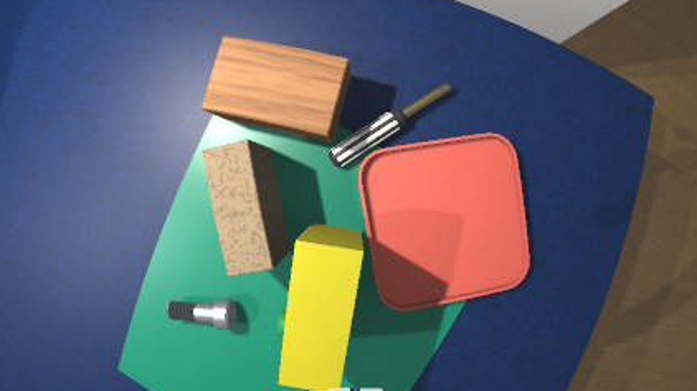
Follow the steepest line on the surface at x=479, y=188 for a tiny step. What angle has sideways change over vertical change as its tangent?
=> about 90°
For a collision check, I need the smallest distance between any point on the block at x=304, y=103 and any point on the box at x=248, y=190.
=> about 17 mm
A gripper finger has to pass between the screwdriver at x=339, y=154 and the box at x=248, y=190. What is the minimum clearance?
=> about 52 mm
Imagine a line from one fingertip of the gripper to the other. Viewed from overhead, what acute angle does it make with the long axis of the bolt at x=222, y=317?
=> about 0°
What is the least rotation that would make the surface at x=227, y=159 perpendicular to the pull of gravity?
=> about 0°
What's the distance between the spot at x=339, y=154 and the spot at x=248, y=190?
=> about 94 mm
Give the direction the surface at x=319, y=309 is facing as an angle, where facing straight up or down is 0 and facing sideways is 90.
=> about 0°
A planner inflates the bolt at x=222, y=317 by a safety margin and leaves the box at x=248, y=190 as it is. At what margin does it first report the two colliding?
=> about 45 mm
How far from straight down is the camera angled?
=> about 2°
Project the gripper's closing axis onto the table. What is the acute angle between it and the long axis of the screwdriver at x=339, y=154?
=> about 34°
